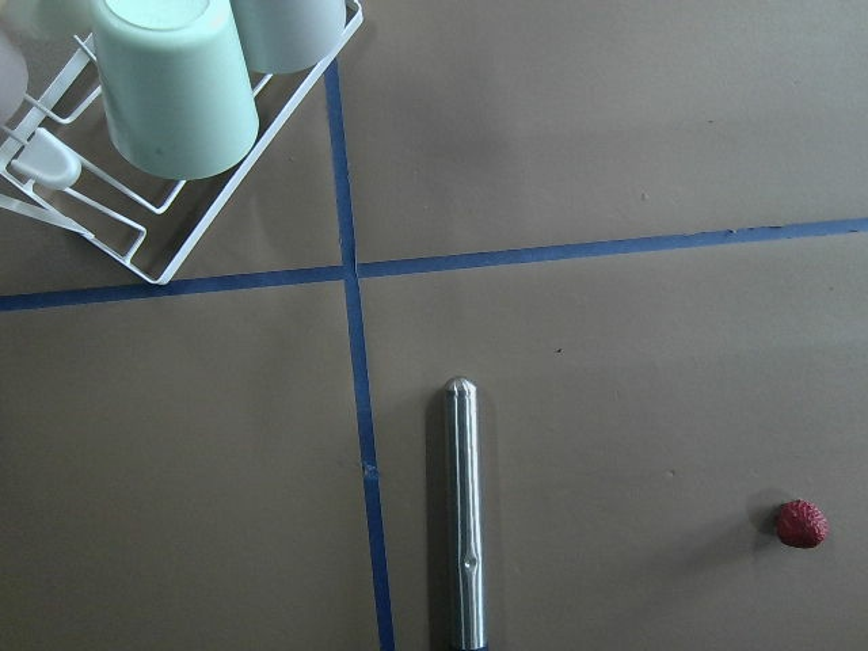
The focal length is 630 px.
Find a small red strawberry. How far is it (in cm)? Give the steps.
Location: (803, 525)
Opposite edges: (802, 501), (802, 547)
Apparent span = 547 - 501 = 46 px
Real span ≈ 3.0 cm
Depth = focal length × real span / apparent span = 630 × 3.0 / 46 = 41.1 cm
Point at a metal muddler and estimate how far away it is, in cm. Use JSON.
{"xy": [463, 423], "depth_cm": 40.8}
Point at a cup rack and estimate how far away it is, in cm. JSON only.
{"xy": [41, 163], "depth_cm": 26.0}
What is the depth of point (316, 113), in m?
0.42
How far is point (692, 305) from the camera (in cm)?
43.5
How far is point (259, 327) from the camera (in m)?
0.42
